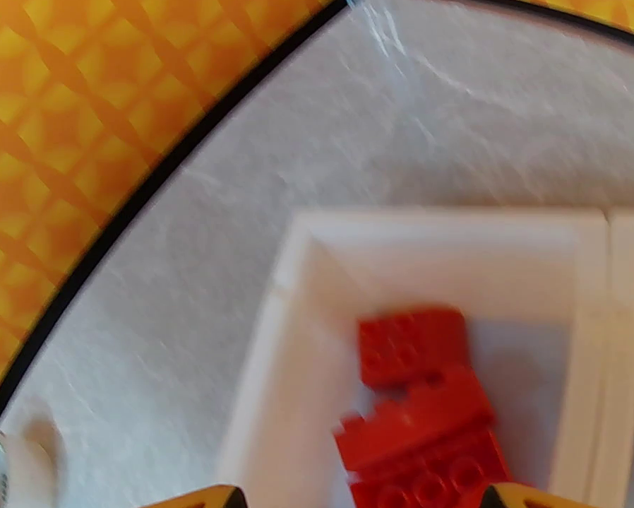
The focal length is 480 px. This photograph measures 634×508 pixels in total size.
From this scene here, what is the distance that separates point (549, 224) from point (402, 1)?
0.337 metres

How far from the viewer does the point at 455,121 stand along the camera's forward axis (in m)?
0.294

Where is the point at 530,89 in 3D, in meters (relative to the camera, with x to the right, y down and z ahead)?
(0.141, -0.111, 0.280)

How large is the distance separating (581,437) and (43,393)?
0.399m

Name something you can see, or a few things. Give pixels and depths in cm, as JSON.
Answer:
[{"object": "end bin", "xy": [439, 224], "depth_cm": 16.7}]

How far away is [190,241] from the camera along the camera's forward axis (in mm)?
346

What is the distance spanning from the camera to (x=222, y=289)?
0.308 meters

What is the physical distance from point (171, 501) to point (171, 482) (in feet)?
0.684

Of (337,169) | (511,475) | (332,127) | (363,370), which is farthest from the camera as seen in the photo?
(332,127)

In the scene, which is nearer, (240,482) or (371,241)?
(240,482)

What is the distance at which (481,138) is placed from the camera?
0.277 metres

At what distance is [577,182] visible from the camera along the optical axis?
9.19 inches

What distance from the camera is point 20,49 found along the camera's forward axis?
292mm

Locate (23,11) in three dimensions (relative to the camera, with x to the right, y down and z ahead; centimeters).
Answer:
(-23.8, -19.1, 27.7)

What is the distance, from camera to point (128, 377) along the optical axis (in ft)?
1.008

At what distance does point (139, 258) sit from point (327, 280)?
218mm

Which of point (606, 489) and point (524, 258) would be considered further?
point (524, 258)

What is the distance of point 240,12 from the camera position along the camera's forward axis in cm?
40.8
